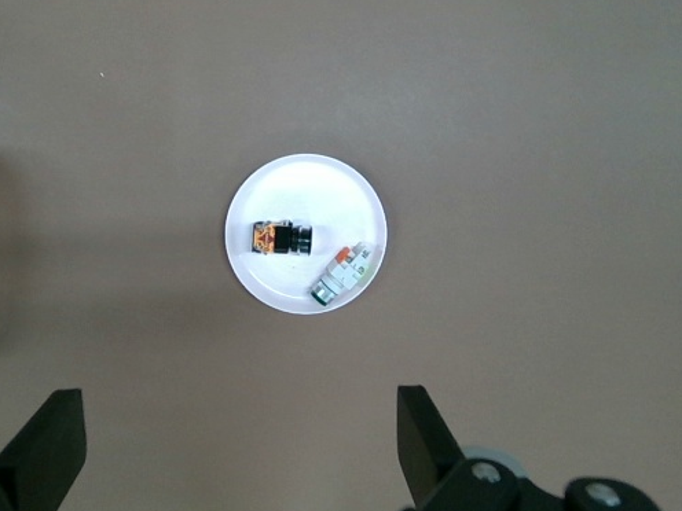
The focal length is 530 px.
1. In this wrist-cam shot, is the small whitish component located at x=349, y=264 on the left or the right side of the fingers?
right
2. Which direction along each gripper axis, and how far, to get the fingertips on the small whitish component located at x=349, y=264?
0.098 meters right; 0.058 meters down; 0.427 meters forward
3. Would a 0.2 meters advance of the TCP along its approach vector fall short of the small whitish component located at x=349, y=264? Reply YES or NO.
YES
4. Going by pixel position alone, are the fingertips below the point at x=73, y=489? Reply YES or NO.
NO
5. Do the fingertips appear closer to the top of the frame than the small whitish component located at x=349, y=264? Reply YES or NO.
NO
